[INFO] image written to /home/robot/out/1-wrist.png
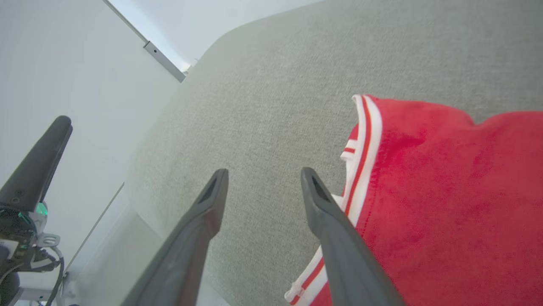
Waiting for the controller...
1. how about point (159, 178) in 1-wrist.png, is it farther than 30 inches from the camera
no
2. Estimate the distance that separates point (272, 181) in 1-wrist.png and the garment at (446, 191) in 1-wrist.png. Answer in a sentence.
The distance from point (272, 181) in 1-wrist.png to the garment at (446, 191) in 1-wrist.png is 5.6 inches.
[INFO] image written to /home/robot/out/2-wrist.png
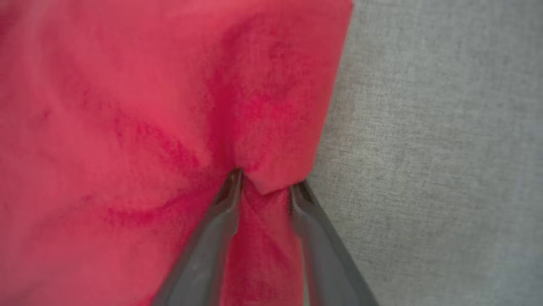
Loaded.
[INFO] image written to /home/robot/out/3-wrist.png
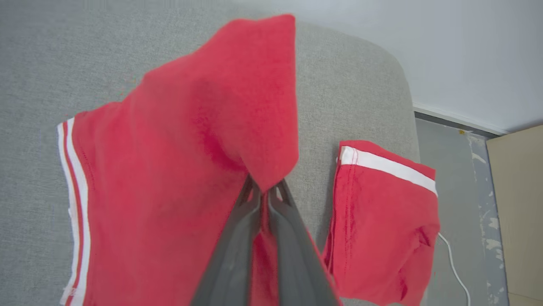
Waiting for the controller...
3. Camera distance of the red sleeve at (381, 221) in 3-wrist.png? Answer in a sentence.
Along the camera's viewing axis, the red sleeve at (381, 221) in 3-wrist.png is 8.6 inches out.
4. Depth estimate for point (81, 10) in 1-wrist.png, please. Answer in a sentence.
The z-distance from the camera to point (81, 10) in 1-wrist.png is 31.3 inches.
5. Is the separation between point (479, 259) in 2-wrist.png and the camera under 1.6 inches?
no
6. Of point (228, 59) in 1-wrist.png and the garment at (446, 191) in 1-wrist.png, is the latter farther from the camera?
no
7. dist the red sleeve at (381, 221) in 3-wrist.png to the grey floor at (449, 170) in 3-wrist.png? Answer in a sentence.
The direct distance between the red sleeve at (381, 221) in 3-wrist.png and the grey floor at (449, 170) in 3-wrist.png works out to 28.2 inches.
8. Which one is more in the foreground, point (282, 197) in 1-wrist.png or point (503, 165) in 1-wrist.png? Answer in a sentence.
Out of point (282, 197) in 1-wrist.png and point (503, 165) in 1-wrist.png, closest to the camera is point (503, 165) in 1-wrist.png.
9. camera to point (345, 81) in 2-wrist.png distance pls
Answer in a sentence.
The depth of point (345, 81) in 2-wrist.png is 3.6 inches.
